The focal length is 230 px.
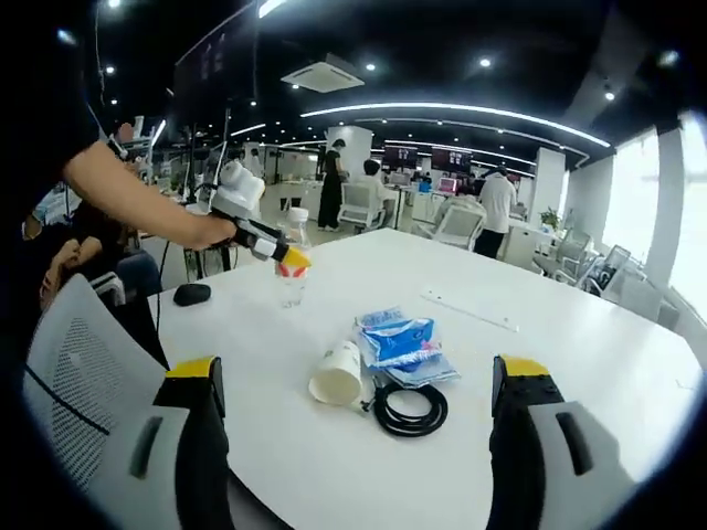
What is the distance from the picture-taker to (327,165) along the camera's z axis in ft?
11.023

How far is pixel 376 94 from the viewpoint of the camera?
11.509 feet

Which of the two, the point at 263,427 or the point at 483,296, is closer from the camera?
the point at 263,427

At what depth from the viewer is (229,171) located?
0.276 meters

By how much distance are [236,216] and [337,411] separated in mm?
306

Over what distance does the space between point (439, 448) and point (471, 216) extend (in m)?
2.100

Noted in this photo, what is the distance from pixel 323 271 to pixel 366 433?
0.506 metres

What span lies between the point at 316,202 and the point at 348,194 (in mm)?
1371

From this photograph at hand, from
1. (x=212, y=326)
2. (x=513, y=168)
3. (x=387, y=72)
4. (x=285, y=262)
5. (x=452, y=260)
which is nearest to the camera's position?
(x=285, y=262)

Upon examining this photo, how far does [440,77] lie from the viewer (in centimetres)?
247.6

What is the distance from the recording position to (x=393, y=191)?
11.299 ft

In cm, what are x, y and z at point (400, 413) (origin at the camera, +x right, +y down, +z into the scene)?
(6.0, 21.0, 26.9)

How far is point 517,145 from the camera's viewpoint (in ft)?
13.961

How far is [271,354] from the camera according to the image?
1.151 feet

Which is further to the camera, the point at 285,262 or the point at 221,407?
the point at 285,262

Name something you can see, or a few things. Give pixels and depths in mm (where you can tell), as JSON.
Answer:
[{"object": "bottle", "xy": [292, 288], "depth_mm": 388}, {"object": "coiled black cable", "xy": [410, 409]}, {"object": "white paper cup", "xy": [337, 373], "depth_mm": 262}, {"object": "long white strip", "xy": [470, 309], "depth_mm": 549}, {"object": "blue packet", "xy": [396, 338], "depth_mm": 355}, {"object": "counter", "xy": [574, 363]}]

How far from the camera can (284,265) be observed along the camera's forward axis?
35.8 centimetres

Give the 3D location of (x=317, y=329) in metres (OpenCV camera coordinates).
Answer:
(-0.077, 0.131, 0.434)
